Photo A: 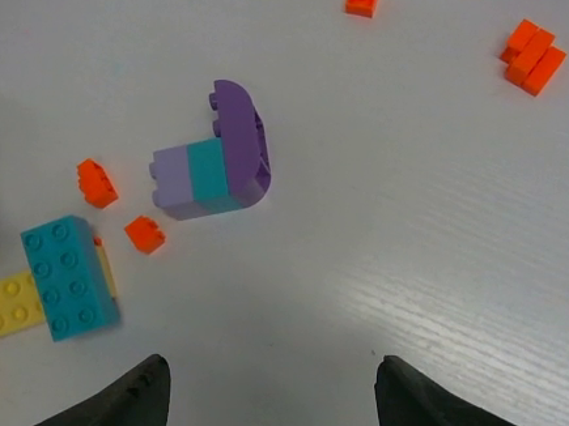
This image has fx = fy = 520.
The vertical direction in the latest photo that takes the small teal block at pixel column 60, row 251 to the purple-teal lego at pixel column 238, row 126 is up.
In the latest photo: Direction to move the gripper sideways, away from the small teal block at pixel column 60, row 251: right.
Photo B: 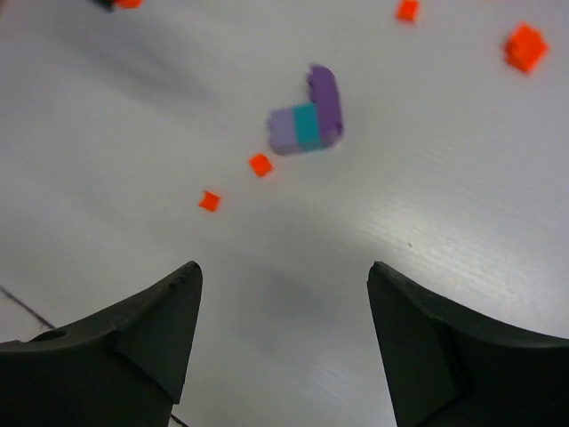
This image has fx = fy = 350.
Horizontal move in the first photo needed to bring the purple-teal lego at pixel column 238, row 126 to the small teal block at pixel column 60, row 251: left.
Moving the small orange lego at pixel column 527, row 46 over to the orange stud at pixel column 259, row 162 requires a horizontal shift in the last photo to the left.
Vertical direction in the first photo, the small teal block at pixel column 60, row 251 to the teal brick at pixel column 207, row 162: up.
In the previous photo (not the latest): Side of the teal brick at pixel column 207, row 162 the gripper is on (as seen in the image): right
